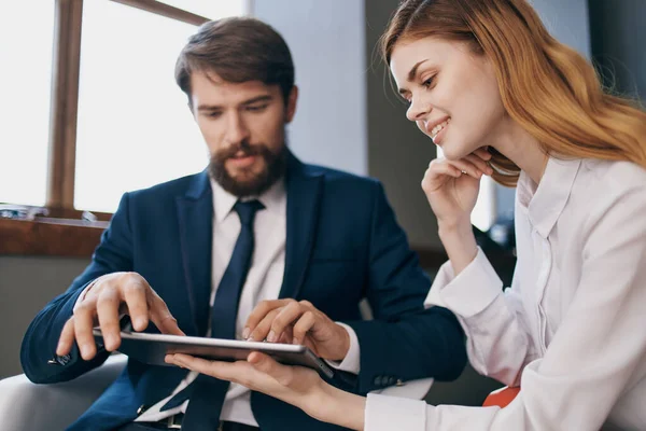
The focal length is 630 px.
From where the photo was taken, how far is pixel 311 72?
2752mm

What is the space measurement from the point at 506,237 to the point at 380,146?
3.71 feet

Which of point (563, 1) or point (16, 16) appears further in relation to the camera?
point (563, 1)

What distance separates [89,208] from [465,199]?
1297mm

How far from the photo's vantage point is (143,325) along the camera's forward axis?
0.96 meters

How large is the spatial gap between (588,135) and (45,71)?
5.66ft

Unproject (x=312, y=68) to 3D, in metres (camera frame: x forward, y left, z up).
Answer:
(2.75, 0.04, 0.64)

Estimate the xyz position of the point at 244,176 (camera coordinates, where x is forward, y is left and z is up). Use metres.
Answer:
(1.54, 0.19, 0.10)

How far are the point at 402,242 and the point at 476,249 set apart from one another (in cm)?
27

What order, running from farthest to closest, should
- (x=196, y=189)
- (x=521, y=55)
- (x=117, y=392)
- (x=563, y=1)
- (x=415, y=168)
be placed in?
1. (x=563, y=1)
2. (x=415, y=168)
3. (x=196, y=189)
4. (x=117, y=392)
5. (x=521, y=55)

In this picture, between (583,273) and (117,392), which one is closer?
(583,273)

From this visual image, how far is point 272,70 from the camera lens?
1.60 metres

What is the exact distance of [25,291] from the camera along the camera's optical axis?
1711 mm

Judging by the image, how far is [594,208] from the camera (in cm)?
99

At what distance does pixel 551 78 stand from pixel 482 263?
43cm

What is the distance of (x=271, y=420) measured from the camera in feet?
4.20

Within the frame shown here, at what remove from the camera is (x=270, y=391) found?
1010 mm

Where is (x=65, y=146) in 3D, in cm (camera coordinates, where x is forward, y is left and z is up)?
(207, 85, 23)

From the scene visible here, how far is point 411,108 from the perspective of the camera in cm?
118

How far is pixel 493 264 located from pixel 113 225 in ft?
6.87

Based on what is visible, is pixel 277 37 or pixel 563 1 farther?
pixel 563 1

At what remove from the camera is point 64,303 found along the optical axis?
1223mm

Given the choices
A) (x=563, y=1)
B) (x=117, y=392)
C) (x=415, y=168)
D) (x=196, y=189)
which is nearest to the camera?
(x=117, y=392)
